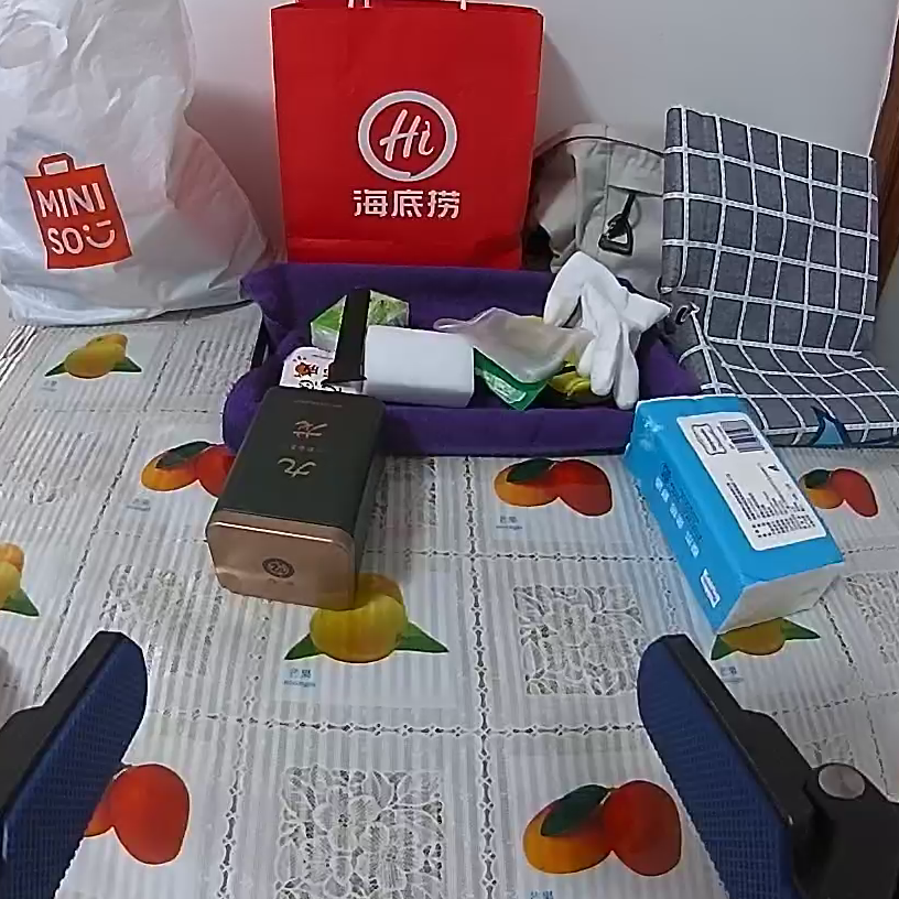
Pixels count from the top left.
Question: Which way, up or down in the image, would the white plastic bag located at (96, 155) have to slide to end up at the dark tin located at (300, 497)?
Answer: Down

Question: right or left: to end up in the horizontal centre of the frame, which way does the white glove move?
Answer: Left

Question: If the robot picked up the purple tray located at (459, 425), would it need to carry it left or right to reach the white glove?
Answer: Right

